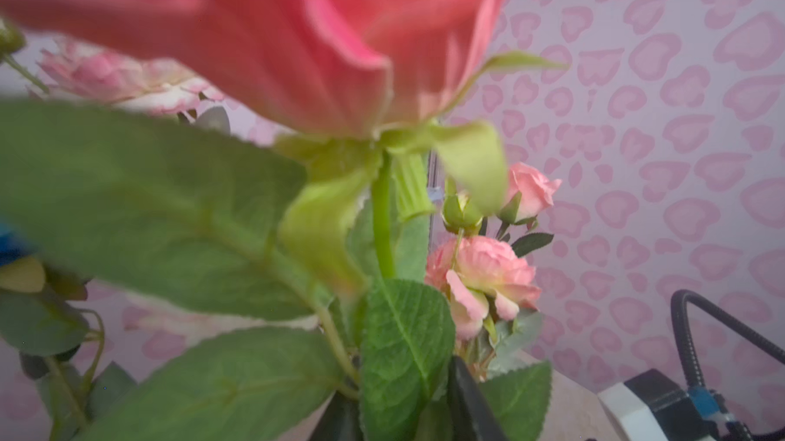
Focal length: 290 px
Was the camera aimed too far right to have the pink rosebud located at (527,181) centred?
No
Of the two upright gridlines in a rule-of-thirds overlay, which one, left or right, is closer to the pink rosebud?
Right
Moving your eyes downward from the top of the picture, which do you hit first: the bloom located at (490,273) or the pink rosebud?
The pink rosebud
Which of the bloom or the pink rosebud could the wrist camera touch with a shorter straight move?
The bloom
